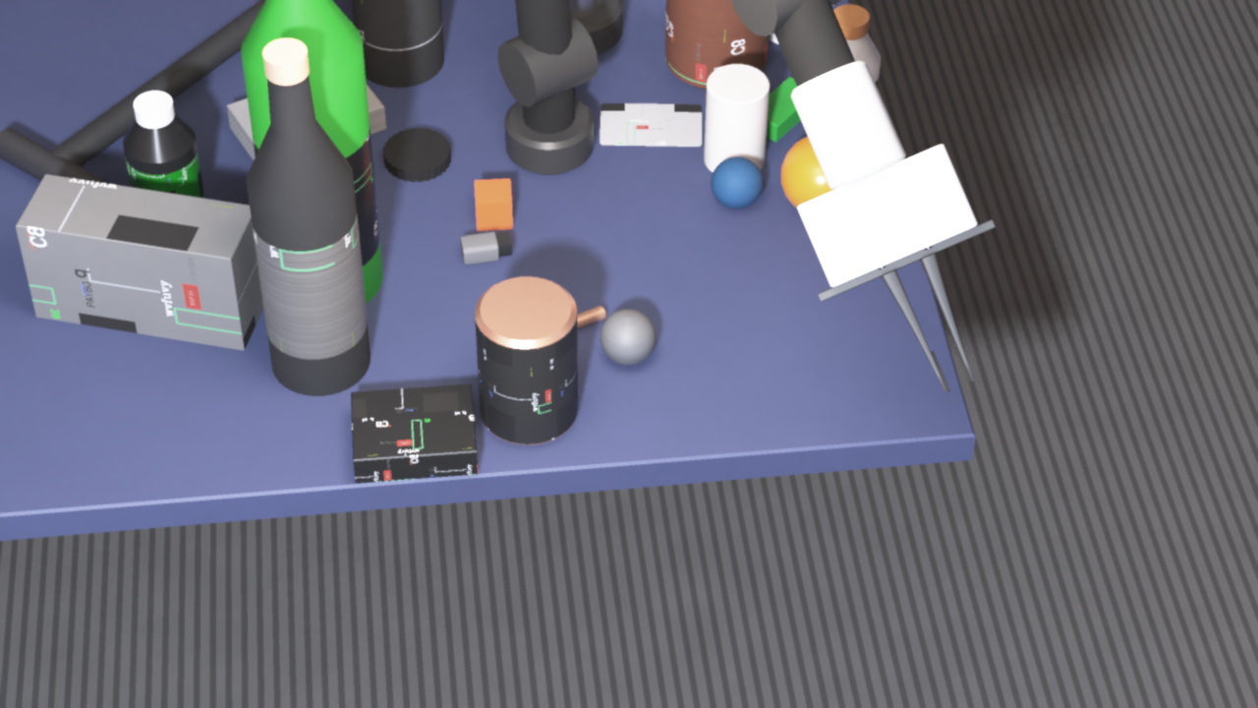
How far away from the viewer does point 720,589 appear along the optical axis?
2569 mm

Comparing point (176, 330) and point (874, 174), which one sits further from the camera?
point (176, 330)

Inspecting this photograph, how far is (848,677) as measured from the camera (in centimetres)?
249.0

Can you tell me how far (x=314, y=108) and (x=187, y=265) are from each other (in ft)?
0.543

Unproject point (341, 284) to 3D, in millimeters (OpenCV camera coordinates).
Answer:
(-210, -51, 1803)

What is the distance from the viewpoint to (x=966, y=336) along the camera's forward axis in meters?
2.831

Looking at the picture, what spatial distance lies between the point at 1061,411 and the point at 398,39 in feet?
3.281

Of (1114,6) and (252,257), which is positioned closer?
(252,257)

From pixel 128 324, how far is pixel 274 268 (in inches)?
7.37

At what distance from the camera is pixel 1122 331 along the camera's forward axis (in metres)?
2.839

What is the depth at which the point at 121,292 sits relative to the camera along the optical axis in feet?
6.193

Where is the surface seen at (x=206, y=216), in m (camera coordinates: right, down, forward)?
(-0.319, -0.104, 1.868)

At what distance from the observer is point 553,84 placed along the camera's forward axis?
1.985 meters

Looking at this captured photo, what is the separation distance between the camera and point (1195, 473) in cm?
268.6

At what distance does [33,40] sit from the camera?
2.172 m

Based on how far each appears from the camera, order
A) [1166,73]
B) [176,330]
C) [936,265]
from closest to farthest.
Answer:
[936,265]
[176,330]
[1166,73]

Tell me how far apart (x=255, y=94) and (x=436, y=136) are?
296mm
